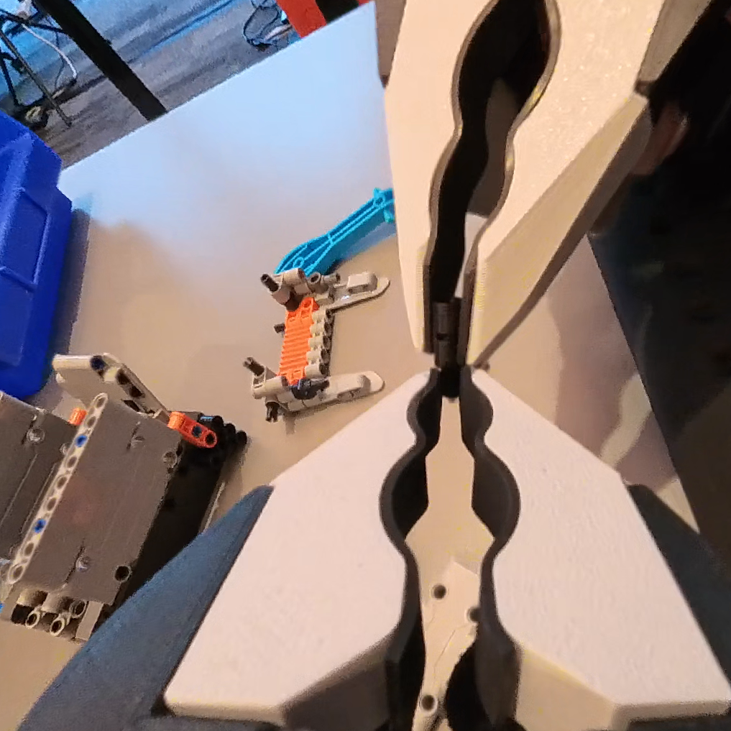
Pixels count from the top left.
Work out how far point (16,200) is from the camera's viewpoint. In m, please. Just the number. 0.435
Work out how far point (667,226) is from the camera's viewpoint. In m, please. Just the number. 0.214
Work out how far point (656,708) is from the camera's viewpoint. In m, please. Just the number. 0.054
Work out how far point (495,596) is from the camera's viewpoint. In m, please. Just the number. 0.071
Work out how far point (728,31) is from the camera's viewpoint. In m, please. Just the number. 0.128
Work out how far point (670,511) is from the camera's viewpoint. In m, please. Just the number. 0.081
